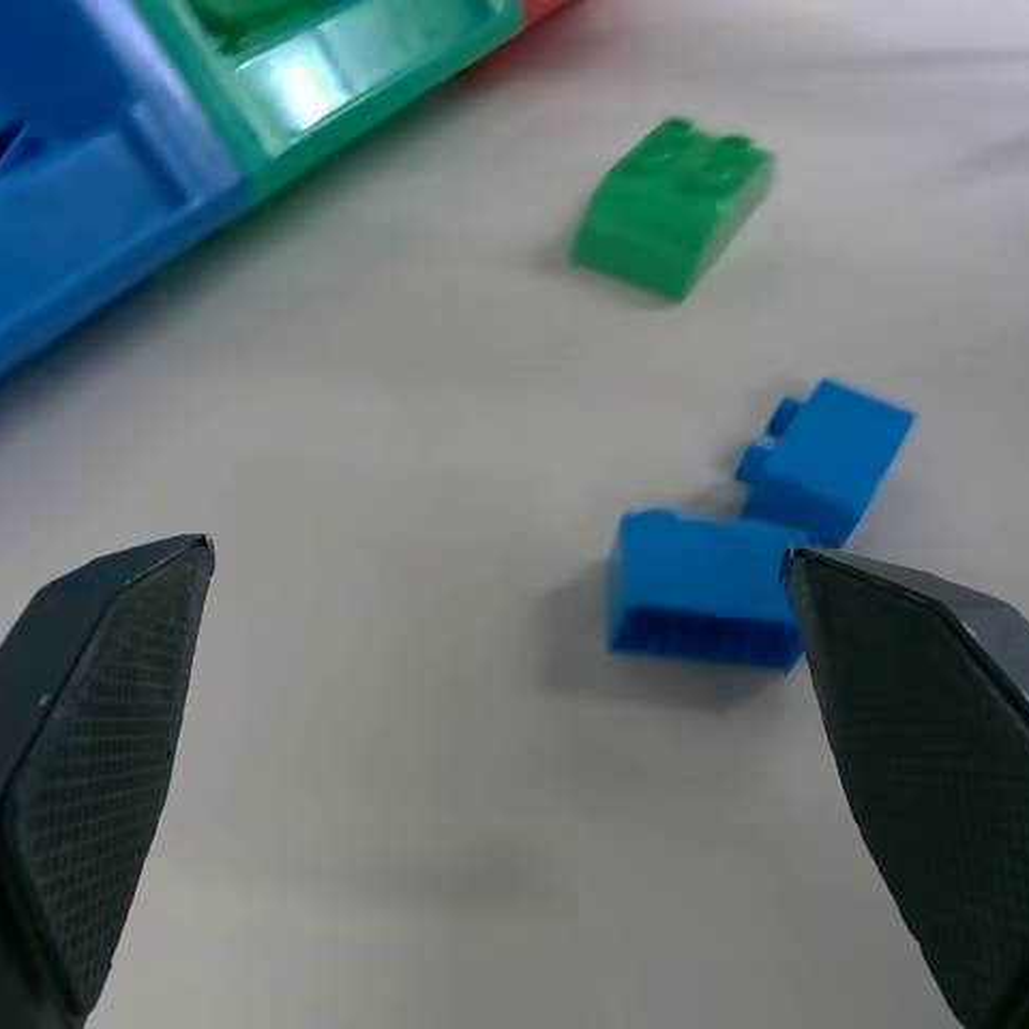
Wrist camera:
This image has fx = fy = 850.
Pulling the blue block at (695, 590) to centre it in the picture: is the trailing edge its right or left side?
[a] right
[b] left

[a] right

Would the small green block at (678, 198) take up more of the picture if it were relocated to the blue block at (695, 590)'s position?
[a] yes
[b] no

[a] yes

